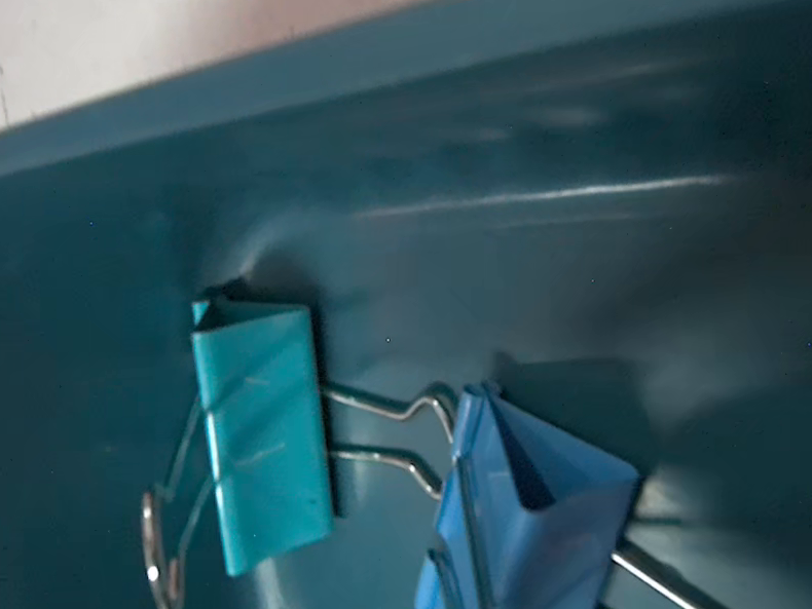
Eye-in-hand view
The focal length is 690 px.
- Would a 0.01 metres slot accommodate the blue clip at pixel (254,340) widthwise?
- no
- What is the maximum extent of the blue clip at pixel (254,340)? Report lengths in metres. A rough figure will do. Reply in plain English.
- About 0.05 metres, I think.
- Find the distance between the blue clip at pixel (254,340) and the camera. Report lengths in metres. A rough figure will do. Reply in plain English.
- The depth is 0.15 metres.
